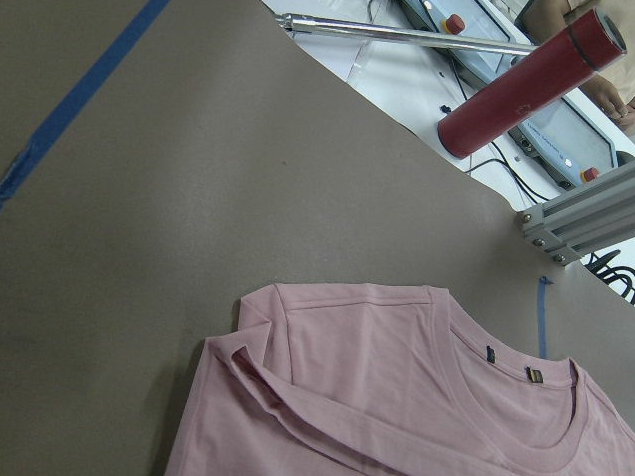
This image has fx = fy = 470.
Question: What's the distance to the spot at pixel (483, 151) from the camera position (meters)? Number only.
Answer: 0.698

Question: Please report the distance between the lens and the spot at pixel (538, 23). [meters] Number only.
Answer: 1.382

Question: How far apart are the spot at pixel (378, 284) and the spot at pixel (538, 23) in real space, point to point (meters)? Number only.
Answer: 1.396

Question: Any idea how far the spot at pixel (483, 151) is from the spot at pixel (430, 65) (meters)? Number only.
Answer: 0.153

